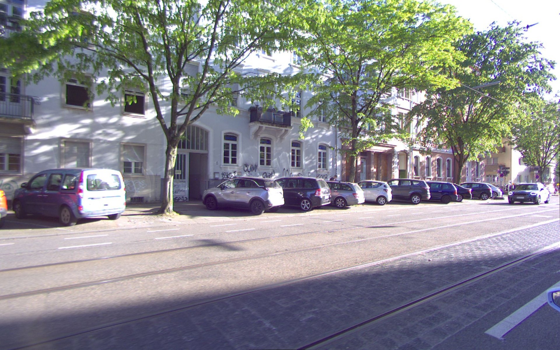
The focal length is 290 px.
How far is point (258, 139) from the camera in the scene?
19528mm

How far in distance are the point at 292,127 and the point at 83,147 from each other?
12.9 meters

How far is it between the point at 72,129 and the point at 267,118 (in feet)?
36.8

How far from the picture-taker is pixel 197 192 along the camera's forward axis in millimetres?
19361

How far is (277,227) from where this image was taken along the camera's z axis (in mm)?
8950

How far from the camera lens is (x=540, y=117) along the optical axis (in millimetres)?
43339

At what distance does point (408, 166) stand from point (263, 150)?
1746 cm

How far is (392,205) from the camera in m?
17.6

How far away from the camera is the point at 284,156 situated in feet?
68.4

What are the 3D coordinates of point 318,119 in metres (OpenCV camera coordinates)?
(2.97, -4.51, 23.44)

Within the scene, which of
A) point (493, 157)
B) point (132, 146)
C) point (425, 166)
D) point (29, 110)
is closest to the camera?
point (29, 110)

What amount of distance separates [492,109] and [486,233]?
2239 cm

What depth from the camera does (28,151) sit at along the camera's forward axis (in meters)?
12.8

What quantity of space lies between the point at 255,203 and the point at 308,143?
35.0 ft

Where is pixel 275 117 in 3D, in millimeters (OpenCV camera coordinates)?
(-484, -3934, 19902)

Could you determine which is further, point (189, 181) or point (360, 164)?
point (360, 164)

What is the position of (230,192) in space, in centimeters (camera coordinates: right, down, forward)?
(-239, 69, 1322)

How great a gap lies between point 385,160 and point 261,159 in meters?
13.1

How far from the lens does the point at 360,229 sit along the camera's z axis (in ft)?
28.8

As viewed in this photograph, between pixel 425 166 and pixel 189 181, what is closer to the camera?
pixel 189 181

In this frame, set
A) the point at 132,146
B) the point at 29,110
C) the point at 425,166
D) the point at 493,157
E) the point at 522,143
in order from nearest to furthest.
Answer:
the point at 29,110 → the point at 132,146 → the point at 425,166 → the point at 522,143 → the point at 493,157

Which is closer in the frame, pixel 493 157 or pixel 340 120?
pixel 340 120

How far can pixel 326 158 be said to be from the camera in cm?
2334
